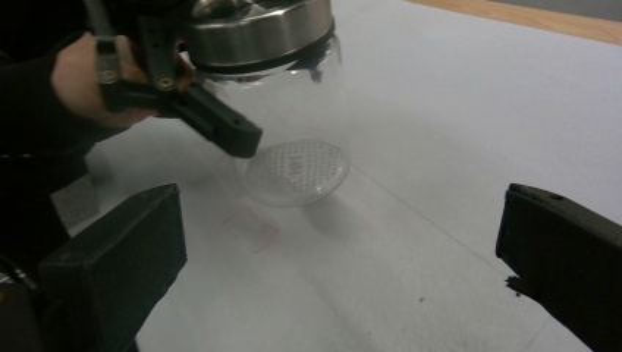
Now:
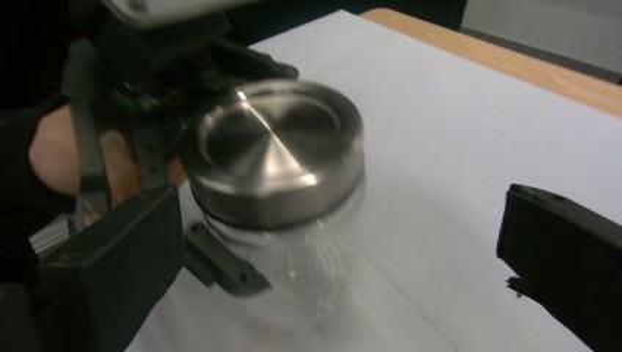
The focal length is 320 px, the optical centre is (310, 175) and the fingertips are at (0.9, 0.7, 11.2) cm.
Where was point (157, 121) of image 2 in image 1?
[158, 12]
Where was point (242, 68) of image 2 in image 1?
out of view
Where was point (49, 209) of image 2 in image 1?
[81, 139]
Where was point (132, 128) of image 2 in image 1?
[137, 18]
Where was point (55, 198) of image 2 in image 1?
[80, 124]
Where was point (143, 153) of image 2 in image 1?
[146, 34]
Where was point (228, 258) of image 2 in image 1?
[223, 110]
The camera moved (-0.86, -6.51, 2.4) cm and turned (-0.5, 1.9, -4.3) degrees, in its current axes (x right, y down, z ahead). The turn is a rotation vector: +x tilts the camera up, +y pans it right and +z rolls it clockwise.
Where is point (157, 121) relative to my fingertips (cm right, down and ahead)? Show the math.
Same point in image 1: (158, 12)
Lens distortion: small
With the camera's turn undone = (158, 12) rotated by (0.5, -1.9, 4.3) degrees = (157, -6)
Disparity in y = -6 - 121 = -127 px
Pixels from centre = -6 - 175 = -181 px
Depth = (focal length · move down - pixels from centre · move ahead) / disparity = (320 · (-6.51) - (-181) · 2.4) / (-127) = (-2083.2 - (-434.4)) / (-127) = -1648.8 / (-127) = 13.0 cm
Right of the camera = (x - centre x) · depth / focal length = (157 - 310) · 13.0 / 320 = -6.2 cm
Down from the camera = (y - centre y) · depth / focal length = (121 - 175) · 13.0 / 320 = -2.2 cm
Offset = (right, down, depth) - fingertips = (-6.2, -2.2, 13.0) - (0.9, 0.7, 11.2) = (-7.1, -2.9, 1.8) cm
If I closed now, would that point be between the fingertips? no
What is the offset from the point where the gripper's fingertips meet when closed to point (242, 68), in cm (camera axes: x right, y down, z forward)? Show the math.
Same point in image 1: out of view, so can't triangulate
Depth ≈ 17.0 cm
Right of the camera = (x - centre x) · depth / focal length = (242 - 310) · 17.0 / 320 = -3.6 cm
Down from the camera = (y - centre y) · depth / focal length = (68 - 175) · 17.0 / 320 = -5.7 cm
Offset = (right, down, depth) - fingertips = (-3.6, -5.7, 17.0) - (0.9, 0.7, 11.2) = (-4.5, -6.4, 5.8) cm
If I closed now, would that point be between the fingertips? no
